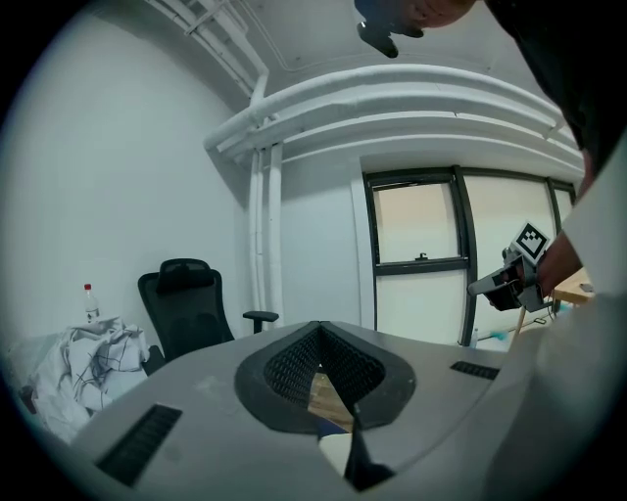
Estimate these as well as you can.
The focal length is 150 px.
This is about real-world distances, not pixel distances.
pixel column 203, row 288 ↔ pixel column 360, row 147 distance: 150cm
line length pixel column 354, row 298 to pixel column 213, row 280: 95cm
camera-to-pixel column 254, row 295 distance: 101cm
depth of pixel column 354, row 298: 101cm
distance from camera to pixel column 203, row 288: 77cm
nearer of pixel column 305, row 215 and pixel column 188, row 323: pixel column 188, row 323
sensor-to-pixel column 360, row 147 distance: 101cm
